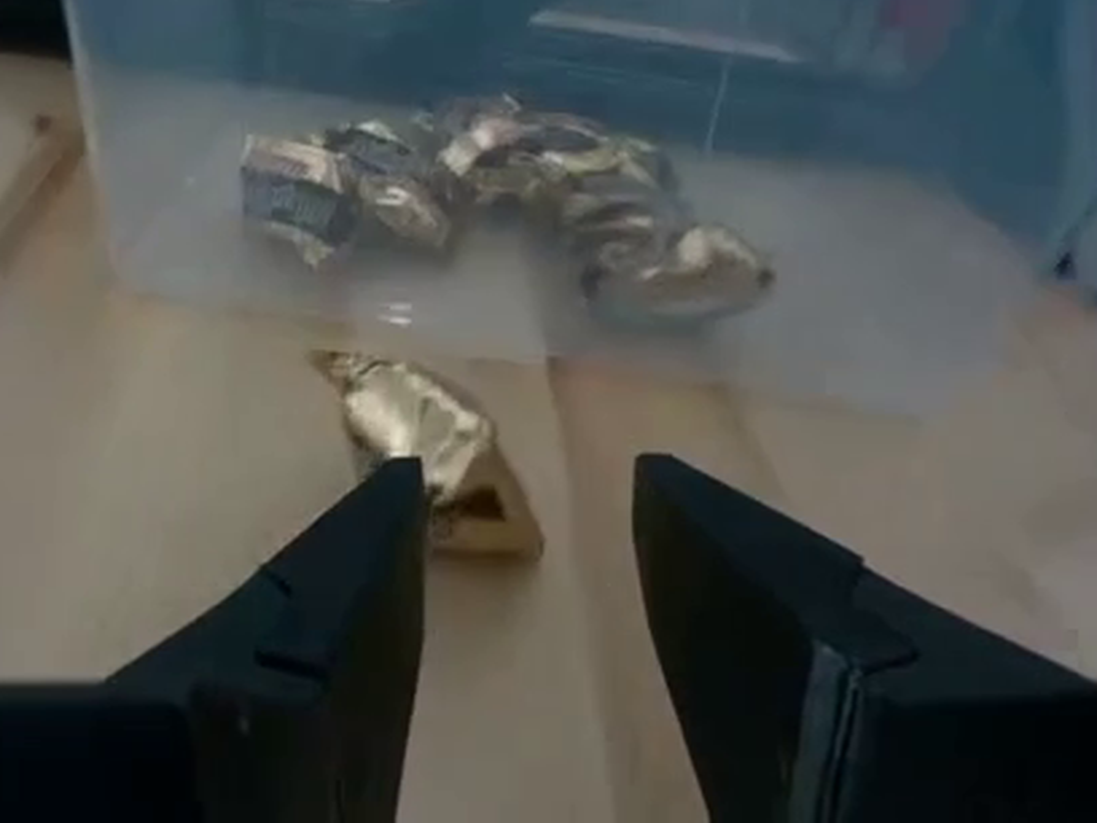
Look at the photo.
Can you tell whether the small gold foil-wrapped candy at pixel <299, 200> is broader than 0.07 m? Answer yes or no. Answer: no
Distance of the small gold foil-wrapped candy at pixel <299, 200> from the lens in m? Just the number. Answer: 0.198
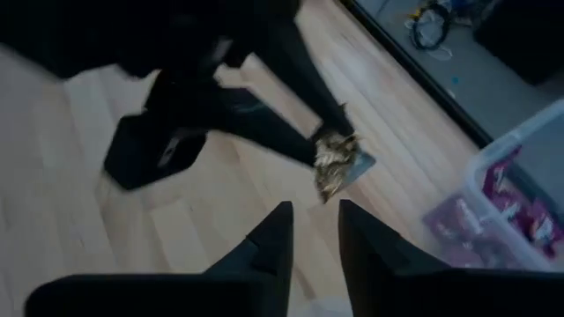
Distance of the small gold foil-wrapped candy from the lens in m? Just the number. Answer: 0.128
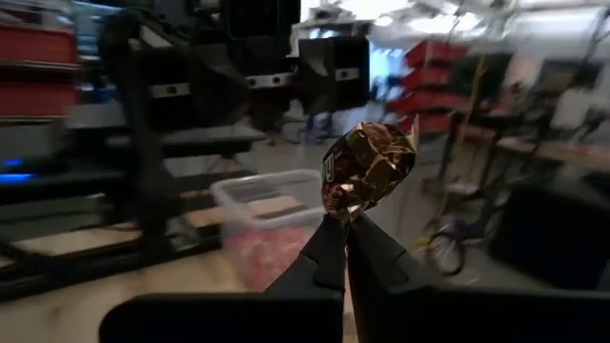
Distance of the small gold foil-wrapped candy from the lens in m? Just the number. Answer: 0.096
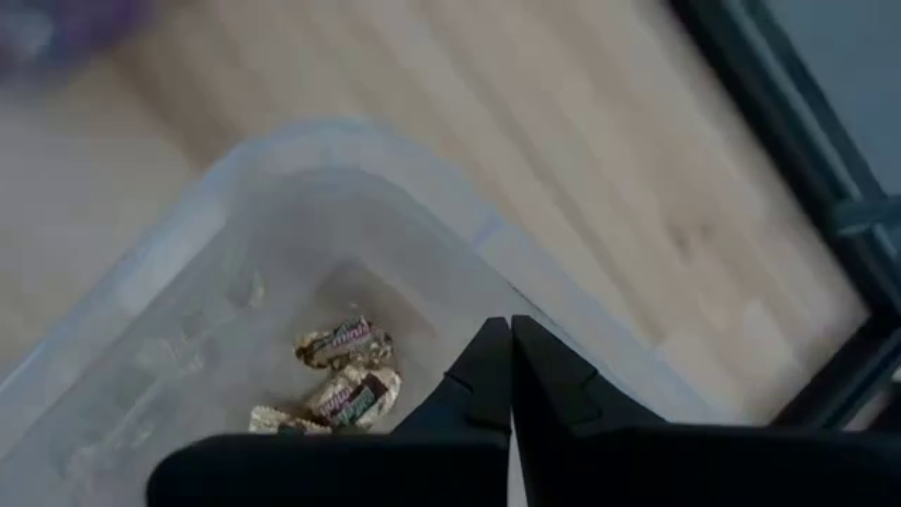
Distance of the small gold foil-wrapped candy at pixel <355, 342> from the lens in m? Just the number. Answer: 0.237
